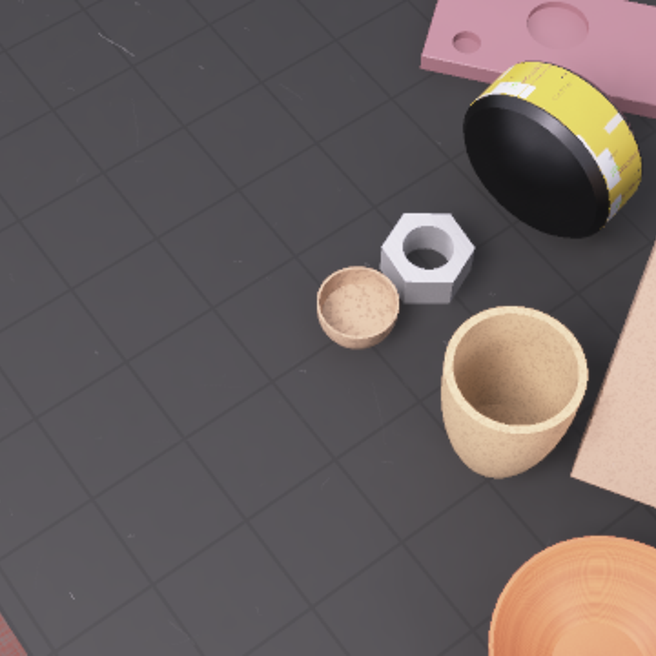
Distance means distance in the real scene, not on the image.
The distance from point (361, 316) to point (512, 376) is 8.1 centimeters.
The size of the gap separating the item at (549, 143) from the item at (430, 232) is 2.9 centimeters.
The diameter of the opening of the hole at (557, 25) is 3.3 centimeters.
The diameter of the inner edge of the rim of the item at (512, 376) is 5.2 centimeters.
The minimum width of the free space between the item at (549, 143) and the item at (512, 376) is 7.5 centimeters.
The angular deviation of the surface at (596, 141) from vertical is 56 deg.
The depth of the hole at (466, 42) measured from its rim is 0.6 centimeters.
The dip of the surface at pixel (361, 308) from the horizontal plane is 0 deg.
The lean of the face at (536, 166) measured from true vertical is 0 deg.
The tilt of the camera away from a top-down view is 29 deg.
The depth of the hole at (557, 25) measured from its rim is 0.4 centimeters.
